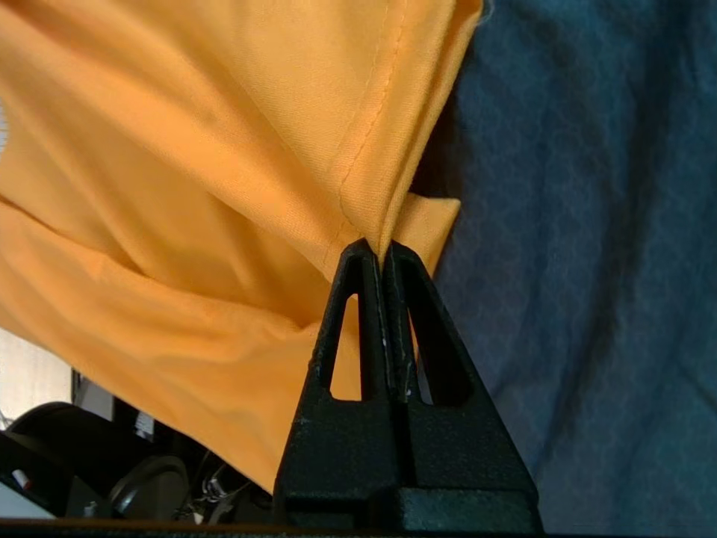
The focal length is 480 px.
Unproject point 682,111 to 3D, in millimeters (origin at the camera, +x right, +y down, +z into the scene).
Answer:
(84, -41, 128)

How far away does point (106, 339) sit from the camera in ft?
0.75

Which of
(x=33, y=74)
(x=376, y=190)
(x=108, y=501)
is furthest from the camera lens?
(x=108, y=501)

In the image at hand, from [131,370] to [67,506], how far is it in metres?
0.24

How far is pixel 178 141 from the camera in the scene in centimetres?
16.5

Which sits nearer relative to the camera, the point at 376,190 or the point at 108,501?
the point at 376,190

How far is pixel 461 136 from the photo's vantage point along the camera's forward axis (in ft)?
0.51

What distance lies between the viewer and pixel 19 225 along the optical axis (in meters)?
0.24

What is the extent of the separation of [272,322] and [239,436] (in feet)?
0.25

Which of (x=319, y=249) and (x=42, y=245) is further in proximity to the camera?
(x=42, y=245)

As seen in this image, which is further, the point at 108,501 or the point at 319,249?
the point at 108,501

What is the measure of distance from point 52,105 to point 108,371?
0.14 m

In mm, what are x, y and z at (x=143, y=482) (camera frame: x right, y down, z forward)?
(-218, 216, 477)

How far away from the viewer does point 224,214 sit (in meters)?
0.18

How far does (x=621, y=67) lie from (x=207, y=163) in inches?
5.08

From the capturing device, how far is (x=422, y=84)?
12.9 centimetres

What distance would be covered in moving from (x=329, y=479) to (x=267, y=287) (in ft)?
0.41

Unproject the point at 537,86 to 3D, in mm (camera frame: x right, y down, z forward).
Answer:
(54, -55, 147)

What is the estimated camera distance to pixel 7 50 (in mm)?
200

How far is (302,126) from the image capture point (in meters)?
0.15

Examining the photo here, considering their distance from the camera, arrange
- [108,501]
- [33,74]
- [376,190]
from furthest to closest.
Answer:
[108,501], [33,74], [376,190]

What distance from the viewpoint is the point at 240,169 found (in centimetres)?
15.9

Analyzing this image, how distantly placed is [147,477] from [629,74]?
526 millimetres
